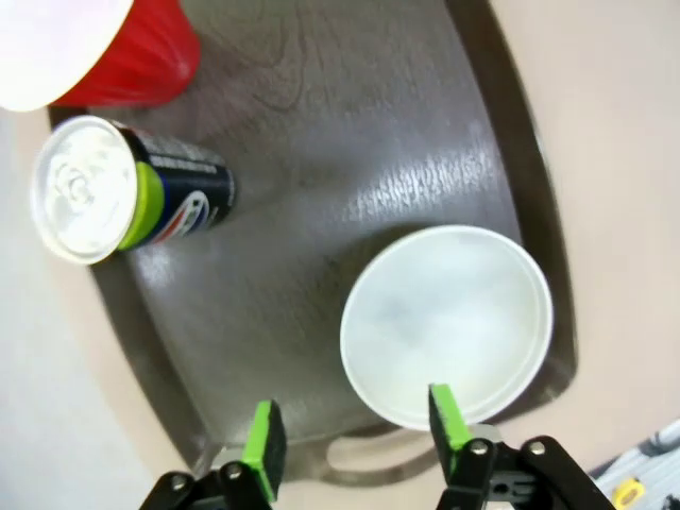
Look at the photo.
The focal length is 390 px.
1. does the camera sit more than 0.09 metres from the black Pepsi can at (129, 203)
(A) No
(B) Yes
(B) Yes
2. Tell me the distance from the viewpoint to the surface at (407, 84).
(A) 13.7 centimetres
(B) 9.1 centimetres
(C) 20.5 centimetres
(C) 20.5 centimetres
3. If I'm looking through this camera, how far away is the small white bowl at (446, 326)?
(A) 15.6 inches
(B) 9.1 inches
(B) 9.1 inches
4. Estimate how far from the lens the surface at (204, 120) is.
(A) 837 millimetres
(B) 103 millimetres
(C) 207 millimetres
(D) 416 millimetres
(C) 207 millimetres
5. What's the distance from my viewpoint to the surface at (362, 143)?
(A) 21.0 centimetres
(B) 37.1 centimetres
(A) 21.0 centimetres
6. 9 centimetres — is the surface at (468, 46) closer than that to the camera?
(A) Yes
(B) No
(B) No
